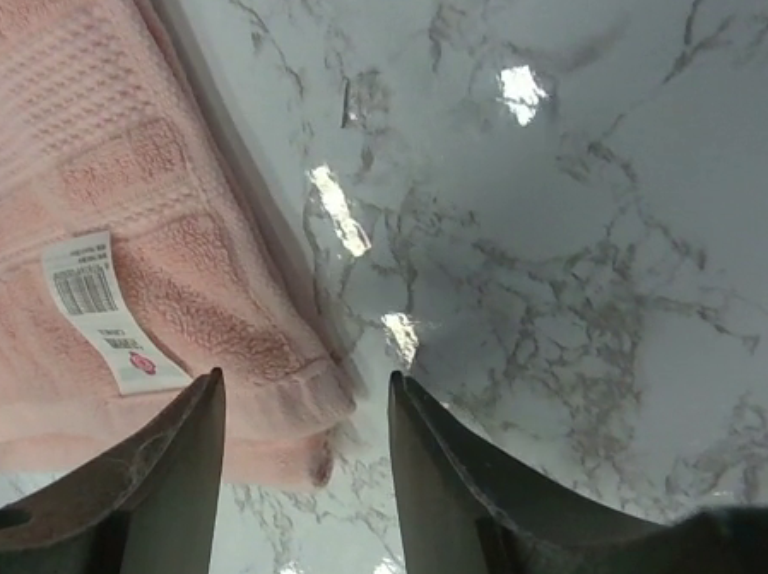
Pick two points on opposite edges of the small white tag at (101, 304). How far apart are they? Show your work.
True size: about 4.8 cm
Opposite edges: (66, 241), (150, 390)
Apparent size = sqrt((150 - 66)^2 + (390 - 241)^2) = 171 px
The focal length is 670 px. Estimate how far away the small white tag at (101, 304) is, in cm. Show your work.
Depth = focal length * true size / apparent size = 670 * 4.8 / 171 = 18.8 cm
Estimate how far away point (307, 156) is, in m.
0.140
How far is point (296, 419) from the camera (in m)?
0.164
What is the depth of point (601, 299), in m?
0.117
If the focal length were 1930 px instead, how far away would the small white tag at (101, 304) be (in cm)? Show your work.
Depth = focal length * true size / apparent size = 1930 * 4.8 / 171 = 54.2 cm
